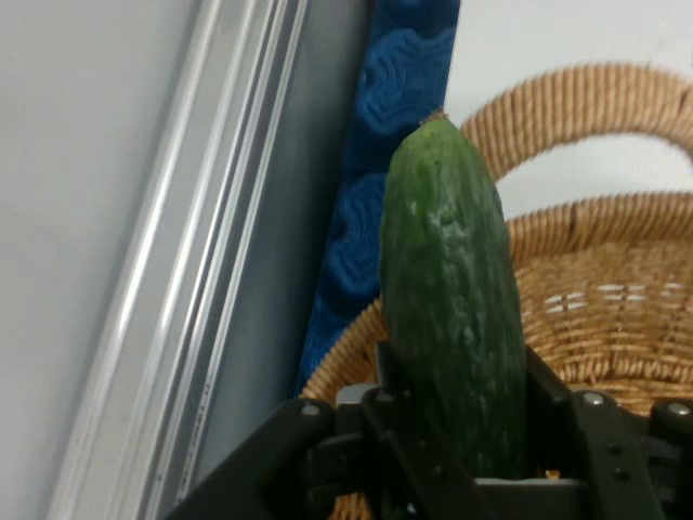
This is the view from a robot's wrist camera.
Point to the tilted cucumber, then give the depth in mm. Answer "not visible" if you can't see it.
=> x=455, y=314, 141 mm
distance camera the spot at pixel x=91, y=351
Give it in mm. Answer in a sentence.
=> The distance between the lens and the spot at pixel x=91, y=351 is 417 mm.
